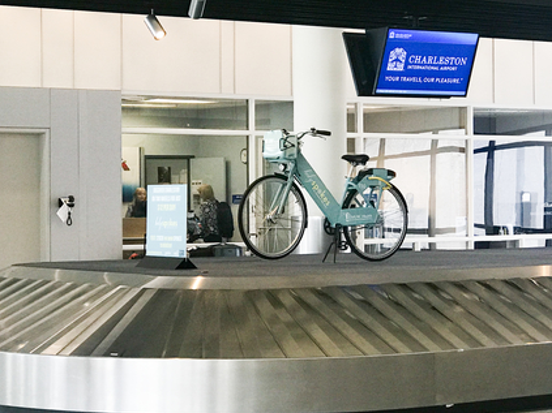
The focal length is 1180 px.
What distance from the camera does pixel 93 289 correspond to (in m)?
8.02

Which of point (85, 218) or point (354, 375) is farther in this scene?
point (85, 218)

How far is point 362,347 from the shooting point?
7.21 metres

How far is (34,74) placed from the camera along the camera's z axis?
16.2 meters

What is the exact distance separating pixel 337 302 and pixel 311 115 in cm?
573

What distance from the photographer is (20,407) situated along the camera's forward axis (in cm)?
726

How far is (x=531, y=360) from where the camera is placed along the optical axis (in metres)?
7.56

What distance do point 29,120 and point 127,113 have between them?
4.70 ft

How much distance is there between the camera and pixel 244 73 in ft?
57.2

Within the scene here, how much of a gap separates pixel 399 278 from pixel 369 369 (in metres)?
1.27

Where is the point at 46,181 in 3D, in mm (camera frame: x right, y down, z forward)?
(-3175, -344, 16370)

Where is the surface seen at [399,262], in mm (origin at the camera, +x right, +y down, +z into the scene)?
(1007, 455, 9565)

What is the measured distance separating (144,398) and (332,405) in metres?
1.10

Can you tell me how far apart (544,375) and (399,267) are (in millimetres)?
1429

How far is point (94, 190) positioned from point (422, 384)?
400 inches

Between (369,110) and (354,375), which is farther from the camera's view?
(369,110)

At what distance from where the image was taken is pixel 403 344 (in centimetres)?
734

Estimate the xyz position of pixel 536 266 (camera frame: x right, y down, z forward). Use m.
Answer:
(1.93, 0.44, 8.69)

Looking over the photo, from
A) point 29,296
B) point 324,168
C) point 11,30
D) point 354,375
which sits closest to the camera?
point 354,375

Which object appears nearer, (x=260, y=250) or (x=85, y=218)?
(x=260, y=250)

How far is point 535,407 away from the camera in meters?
7.73

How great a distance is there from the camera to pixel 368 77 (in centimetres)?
992

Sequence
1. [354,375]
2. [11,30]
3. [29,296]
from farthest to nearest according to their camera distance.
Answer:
[11,30] > [29,296] > [354,375]
